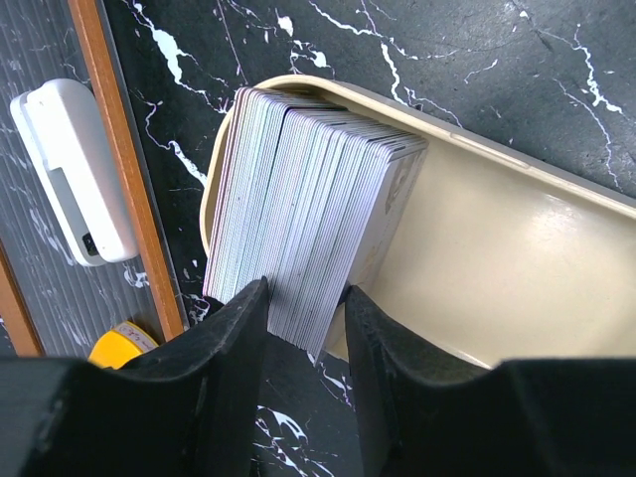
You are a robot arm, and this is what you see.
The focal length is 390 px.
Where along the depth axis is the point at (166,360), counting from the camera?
Roughly 74 millimetres from the viewpoint.
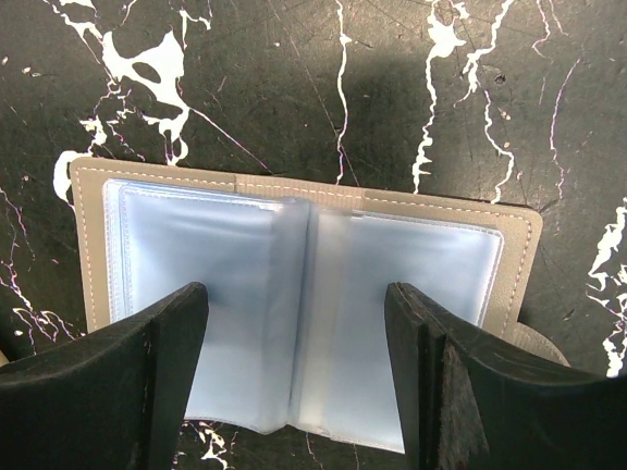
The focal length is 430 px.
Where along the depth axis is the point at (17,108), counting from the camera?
Roughly 150 millimetres from the viewpoint.
